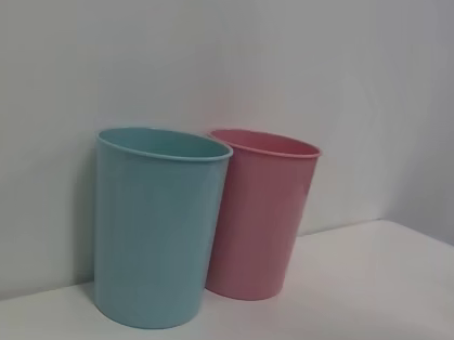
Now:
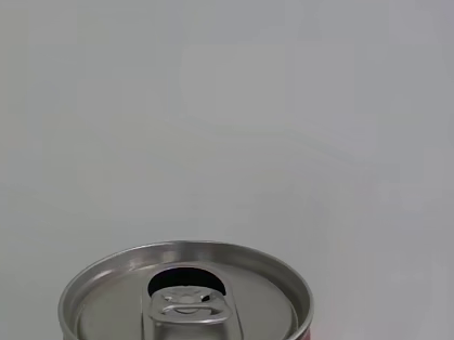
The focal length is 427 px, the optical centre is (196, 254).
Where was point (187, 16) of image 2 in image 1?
out of view
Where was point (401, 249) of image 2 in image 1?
[311, 38]
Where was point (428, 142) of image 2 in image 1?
out of view
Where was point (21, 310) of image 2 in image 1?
[20, 93]
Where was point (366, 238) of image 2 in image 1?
[279, 28]
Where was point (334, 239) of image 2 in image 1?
[251, 29]
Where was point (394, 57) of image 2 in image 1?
out of view
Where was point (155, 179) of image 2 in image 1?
out of view
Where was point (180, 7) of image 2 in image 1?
out of view
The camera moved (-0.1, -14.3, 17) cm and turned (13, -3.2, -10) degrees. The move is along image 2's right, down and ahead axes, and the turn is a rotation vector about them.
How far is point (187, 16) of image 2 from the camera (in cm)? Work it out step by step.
In image 1: out of view, so can't triangulate
Depth by eye ≈ 33.5 cm
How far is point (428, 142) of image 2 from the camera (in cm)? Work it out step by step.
In image 1: out of view, so can't triangulate
Depth by eye ≈ 52.2 cm
